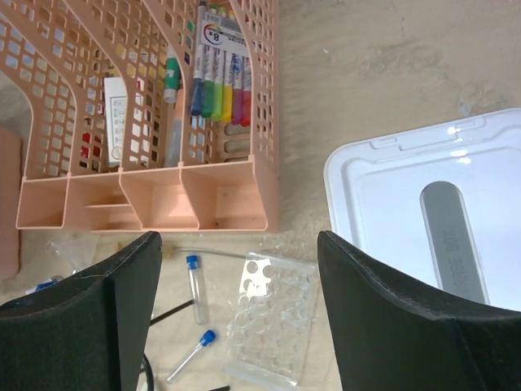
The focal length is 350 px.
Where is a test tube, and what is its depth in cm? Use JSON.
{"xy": [191, 260], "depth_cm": 43.8}
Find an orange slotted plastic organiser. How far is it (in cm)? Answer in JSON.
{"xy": [52, 42], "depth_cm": 41.3}
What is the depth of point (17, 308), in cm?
7.0
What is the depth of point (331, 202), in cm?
38.4
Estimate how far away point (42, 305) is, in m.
0.07
